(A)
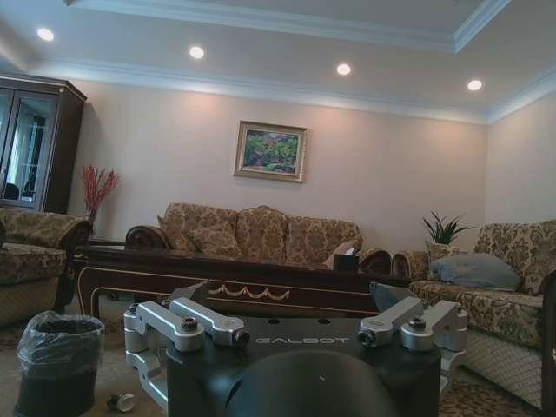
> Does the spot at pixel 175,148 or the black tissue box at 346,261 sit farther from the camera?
the spot at pixel 175,148
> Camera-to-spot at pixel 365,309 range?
~5.6 ft
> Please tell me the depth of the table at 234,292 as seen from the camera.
~5.6 ft
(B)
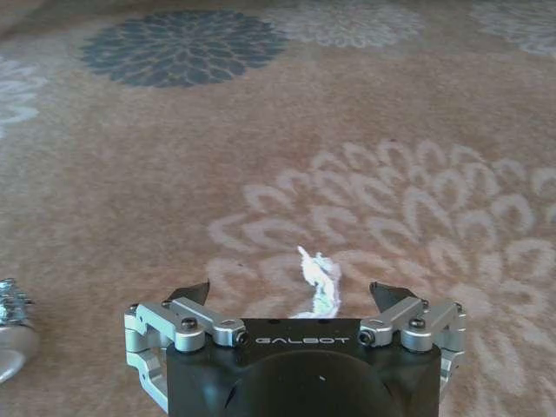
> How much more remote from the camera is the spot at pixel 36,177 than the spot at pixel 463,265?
~0.3 ft
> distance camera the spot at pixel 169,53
~2.0 ft
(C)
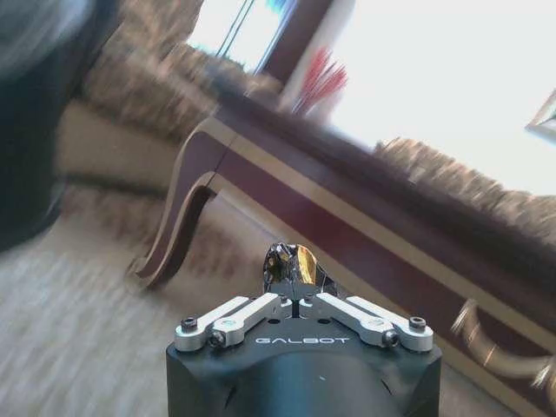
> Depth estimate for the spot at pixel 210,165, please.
~2.2 ft
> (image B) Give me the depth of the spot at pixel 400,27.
~2.2 ft
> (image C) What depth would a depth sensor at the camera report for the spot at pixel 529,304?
~1.4 ft
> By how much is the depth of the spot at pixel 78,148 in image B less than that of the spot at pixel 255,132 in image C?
0.7 ft
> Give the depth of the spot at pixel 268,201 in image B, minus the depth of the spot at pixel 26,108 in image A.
-10.1 ft
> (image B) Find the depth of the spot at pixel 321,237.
~1.0 ft
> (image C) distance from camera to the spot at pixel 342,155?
~1.7 ft
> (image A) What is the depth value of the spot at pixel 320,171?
~12.8 ft
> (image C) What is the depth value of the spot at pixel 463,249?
~1.5 ft
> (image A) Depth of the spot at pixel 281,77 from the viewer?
~12.7 ft
